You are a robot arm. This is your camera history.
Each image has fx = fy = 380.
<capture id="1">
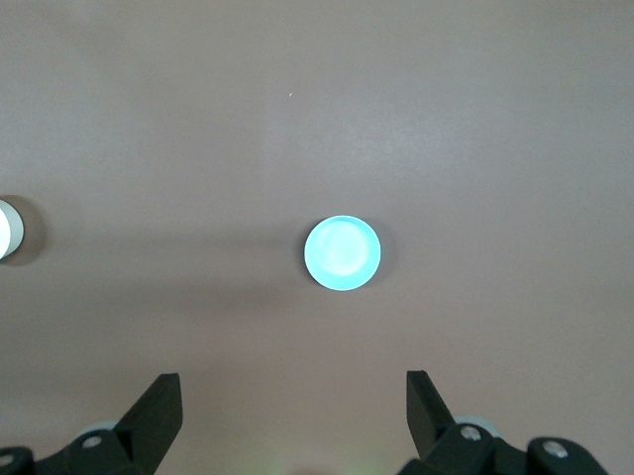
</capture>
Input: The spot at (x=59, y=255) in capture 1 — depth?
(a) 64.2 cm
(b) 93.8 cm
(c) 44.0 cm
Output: a
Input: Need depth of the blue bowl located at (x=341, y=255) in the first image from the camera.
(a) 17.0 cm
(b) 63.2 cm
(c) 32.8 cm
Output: b
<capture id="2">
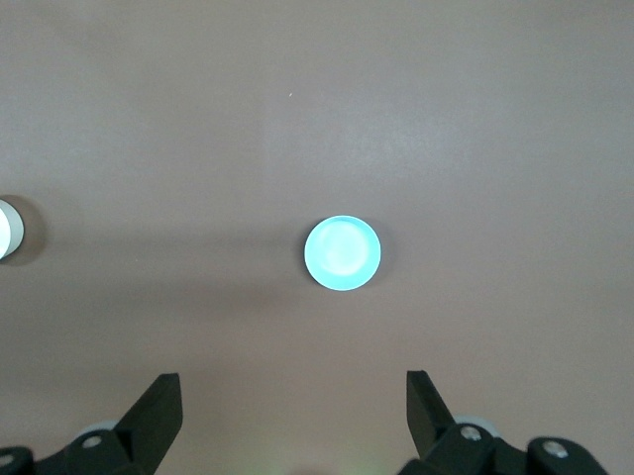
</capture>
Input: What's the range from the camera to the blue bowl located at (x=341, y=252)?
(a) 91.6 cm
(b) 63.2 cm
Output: b
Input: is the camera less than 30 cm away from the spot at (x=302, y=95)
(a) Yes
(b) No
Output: b
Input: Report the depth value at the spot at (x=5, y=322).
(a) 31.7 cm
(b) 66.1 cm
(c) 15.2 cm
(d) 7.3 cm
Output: b
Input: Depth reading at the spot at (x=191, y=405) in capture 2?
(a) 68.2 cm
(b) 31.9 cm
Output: a
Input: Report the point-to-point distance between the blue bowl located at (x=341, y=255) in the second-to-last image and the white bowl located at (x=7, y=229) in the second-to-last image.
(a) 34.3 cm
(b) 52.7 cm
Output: b
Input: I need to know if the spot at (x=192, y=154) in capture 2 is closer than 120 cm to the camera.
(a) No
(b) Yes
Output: b
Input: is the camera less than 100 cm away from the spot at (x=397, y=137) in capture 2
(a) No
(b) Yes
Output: b
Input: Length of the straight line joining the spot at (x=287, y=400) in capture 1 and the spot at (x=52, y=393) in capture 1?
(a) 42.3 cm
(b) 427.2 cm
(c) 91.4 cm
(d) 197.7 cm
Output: a
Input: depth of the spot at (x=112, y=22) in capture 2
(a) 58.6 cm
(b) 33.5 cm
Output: a
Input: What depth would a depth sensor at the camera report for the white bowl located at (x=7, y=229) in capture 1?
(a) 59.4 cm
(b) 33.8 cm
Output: a
